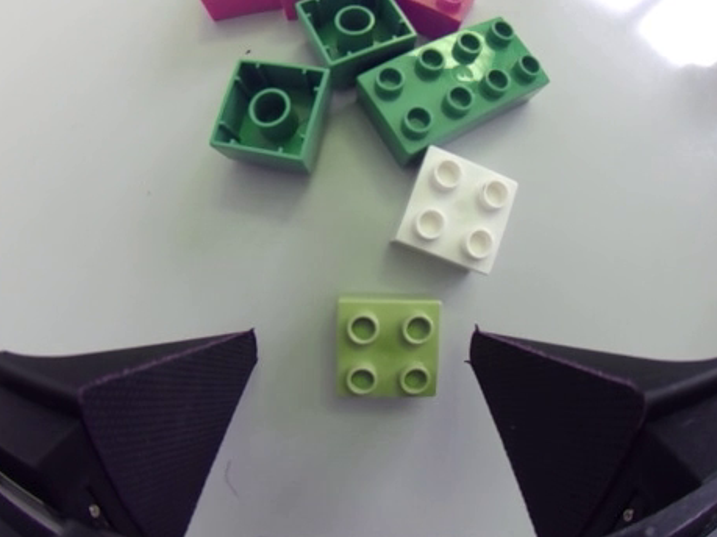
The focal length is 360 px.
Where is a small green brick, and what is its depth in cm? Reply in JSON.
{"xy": [388, 327], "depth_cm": 10.3}
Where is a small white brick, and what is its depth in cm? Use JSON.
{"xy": [455, 220], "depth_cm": 10.4}
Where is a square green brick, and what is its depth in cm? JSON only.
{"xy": [356, 25], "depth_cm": 10.8}
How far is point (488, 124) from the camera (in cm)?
12.3
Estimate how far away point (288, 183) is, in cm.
12.3
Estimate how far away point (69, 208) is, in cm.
12.3
